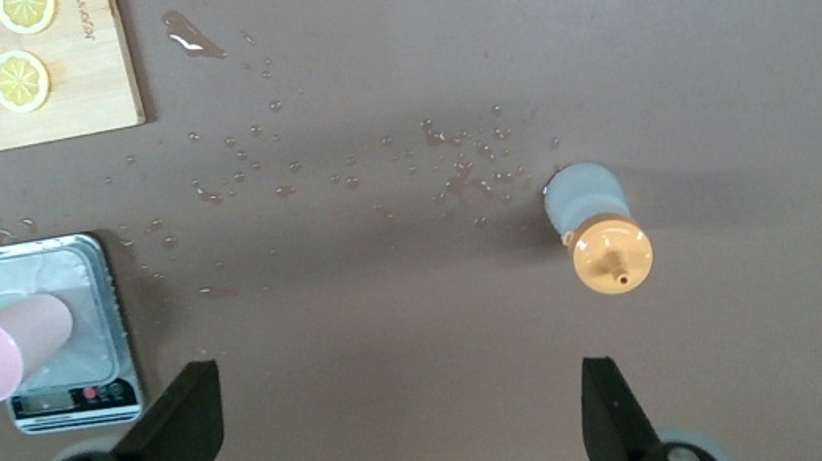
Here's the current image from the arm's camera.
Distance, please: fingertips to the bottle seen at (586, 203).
13 in

